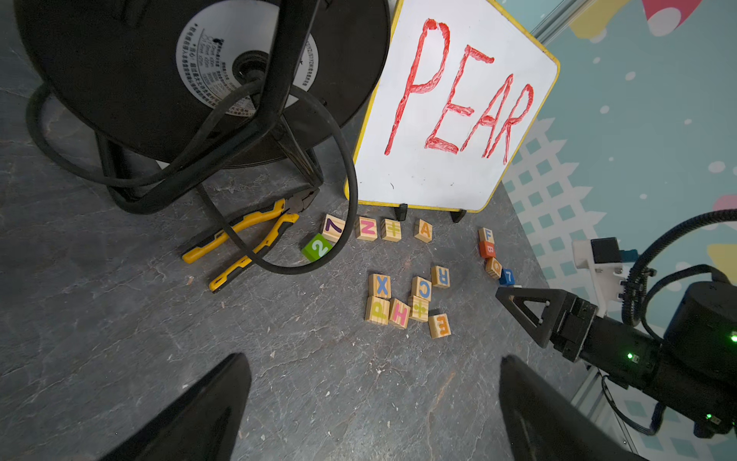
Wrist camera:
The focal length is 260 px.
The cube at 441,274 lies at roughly 43.4 centimeters from the camera.
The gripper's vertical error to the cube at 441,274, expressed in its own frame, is 17.9 centimeters down.
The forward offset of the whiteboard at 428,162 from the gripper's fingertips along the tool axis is 34.1 centimeters.
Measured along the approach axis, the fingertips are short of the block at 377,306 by 20.0 centimeters.
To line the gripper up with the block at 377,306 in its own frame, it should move 0.8 centimeters to the right and 16.1 centimeters down.
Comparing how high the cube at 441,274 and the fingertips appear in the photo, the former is higher.
